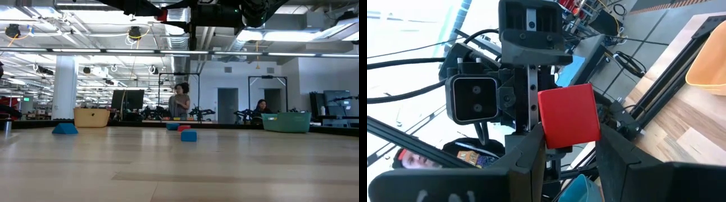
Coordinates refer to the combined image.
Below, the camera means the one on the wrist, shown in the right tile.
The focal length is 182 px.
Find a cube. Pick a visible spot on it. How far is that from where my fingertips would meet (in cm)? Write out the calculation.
Where the fingertips would meet: pixel (566, 133), depth ≈ 10.9 cm
Cube: pixel (569, 114), depth ≈ 9.6 cm
Ahead = object depth - fingertip depth = 9.6 - 10.9 = -1.3 cm
Right of the fingertips ≈ 0.0 cm
Down from the fingertips ≈ -1.2 cm
Total distance = sqrt(ahead^2 + right^2 + down^2) = sqrt((-1.3)^2 + 0.0^2 + (-1.2)^2) = 1.8 cm
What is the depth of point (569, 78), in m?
0.957
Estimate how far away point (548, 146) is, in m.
0.095
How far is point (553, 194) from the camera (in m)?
0.668
